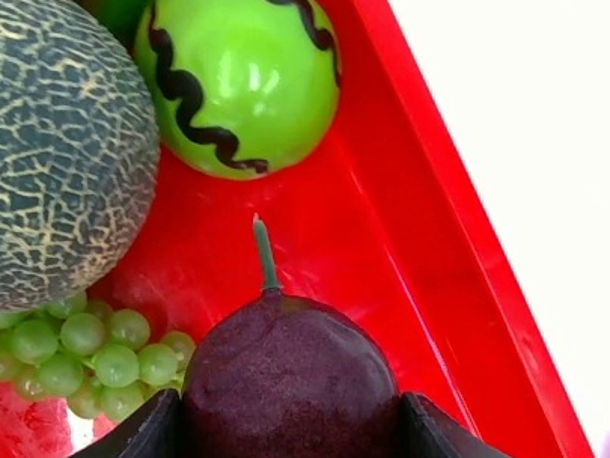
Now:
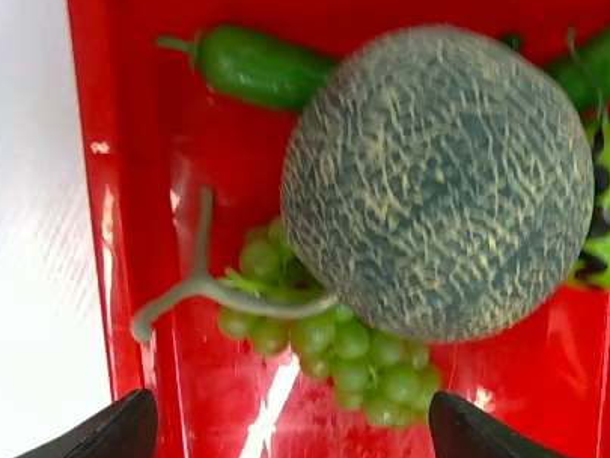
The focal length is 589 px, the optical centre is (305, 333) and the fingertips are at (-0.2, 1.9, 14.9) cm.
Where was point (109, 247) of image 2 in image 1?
out of view
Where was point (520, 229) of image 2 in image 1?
out of view
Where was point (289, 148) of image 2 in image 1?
out of view
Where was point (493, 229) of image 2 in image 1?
out of view
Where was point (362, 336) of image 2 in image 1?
[39, 332]
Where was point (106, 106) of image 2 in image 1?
out of view
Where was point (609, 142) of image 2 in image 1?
[161, 4]
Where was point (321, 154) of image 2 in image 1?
out of view
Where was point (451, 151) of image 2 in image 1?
out of view
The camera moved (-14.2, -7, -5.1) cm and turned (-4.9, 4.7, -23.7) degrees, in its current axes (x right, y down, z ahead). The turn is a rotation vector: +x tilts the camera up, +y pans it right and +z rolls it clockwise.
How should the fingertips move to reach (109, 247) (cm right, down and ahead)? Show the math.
Same point in image 1: out of view, so can't triangulate
Estimated depth ≈ 22.3 cm
Right of the camera = (x - centre x) * depth / focal length = (109 - 305) * 22.3 / 589 = -7.4 cm
Down from the camera = (y - centre y) * depth / focal length = (247 - 333) * 22.3 / 589 = -3.3 cm
From the fingertips = (right, down, depth) - fingertips = (-7.4, -3.3, 22.3) - (-0.2, 1.9, 14.9) = (-7.2, -5.2, 7.4) cm
Between the fingers? no
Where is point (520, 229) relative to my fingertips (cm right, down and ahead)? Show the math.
Same point in image 1: out of view, so can't triangulate
Estimated depth ≈ 19.0 cm
Right of the camera = (x - centre x) * depth / focal length = (520 - 305) * 19.0 / 589 = 6.9 cm
Down from the camera = (y - centre y) * depth / focal length = (229 - 333) * 19.0 / 589 = -3.4 cm
From the fingertips = (right, down, depth) - fingertips = (6.9, -3.4, 19.0) - (-0.2, 1.9, 14.9) = (7.1, -5.3, 4.1) cm
Between the fingers? no
